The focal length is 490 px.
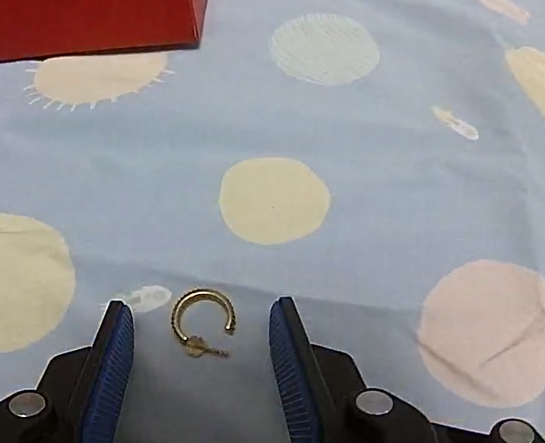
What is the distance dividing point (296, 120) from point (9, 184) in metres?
0.107

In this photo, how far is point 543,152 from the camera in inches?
6.31

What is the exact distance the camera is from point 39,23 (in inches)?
6.95

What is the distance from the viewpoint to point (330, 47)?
193 millimetres

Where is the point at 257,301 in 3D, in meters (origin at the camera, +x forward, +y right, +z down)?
(0.134, -0.004, 0.022)

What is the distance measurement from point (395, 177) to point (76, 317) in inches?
4.27

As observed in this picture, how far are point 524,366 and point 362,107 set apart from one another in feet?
0.347

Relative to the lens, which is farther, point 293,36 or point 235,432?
point 293,36

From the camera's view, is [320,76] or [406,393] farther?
[320,76]

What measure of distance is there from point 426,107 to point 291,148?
5.6cm

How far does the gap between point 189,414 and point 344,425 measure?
5.1cm

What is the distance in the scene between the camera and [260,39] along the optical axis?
197 mm

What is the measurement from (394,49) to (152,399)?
162 millimetres

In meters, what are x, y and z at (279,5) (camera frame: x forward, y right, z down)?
(0.210, 0.006, -0.100)

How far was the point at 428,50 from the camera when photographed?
0.625 feet

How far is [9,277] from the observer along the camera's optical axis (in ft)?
0.448

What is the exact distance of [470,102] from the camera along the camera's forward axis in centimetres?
17.4

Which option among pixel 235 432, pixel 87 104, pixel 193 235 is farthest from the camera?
pixel 87 104

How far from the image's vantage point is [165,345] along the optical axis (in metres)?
0.127

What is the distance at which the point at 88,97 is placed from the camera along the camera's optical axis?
7.07 inches

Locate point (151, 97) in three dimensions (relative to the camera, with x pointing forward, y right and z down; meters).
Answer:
(0.179, -0.046, -0.048)

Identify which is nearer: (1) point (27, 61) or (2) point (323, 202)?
(2) point (323, 202)

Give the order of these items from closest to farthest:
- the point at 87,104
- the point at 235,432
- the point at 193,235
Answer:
1. the point at 235,432
2. the point at 193,235
3. the point at 87,104
